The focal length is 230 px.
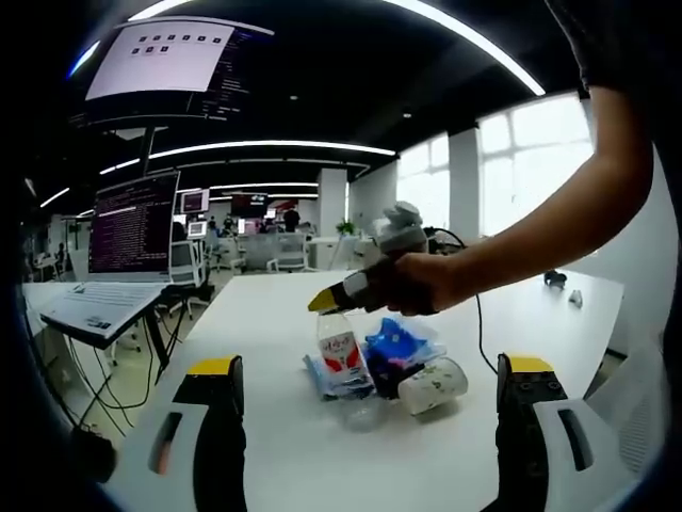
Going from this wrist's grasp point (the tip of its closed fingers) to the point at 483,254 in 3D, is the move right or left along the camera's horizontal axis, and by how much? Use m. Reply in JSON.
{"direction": "right", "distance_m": 0.140}

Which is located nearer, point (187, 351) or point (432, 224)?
point (187, 351)

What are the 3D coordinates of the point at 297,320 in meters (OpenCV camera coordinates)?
(-0.182, 0.154, 0.582)

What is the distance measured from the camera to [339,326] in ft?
0.92

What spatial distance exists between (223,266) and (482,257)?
5.41 meters

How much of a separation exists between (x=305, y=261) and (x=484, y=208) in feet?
8.71

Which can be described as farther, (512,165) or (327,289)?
(512,165)

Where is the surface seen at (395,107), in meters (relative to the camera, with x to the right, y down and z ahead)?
(0.478, -2.397, 2.841)

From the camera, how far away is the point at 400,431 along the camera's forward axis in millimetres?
233

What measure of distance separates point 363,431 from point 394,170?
5286 millimetres

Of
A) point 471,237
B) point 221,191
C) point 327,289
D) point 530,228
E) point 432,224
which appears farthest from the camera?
point 221,191

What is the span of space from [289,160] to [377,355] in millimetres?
5718

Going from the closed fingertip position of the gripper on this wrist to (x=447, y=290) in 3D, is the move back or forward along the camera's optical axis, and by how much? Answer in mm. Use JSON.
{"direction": "forward", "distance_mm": 128}

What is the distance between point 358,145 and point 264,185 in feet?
9.96

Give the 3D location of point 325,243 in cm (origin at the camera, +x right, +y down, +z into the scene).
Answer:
(-57.6, -29.2, 328.9)

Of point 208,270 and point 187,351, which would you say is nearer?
point 187,351

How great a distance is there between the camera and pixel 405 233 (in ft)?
0.93

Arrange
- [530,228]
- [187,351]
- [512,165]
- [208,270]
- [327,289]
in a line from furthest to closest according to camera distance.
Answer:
1. [208,270]
2. [512,165]
3. [187,351]
4. [327,289]
5. [530,228]

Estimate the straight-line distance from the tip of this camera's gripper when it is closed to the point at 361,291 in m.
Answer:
0.15

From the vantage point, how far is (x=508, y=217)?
2413 millimetres

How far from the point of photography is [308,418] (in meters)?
0.25

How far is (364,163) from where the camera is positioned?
5.61 metres

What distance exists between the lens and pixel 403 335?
40.4 centimetres

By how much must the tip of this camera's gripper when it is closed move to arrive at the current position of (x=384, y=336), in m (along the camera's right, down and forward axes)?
(0.041, 0.095, 0.310)

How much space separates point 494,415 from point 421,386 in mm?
133

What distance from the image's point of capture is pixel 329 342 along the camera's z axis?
0.27 m

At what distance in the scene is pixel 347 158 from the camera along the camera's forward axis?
5300mm
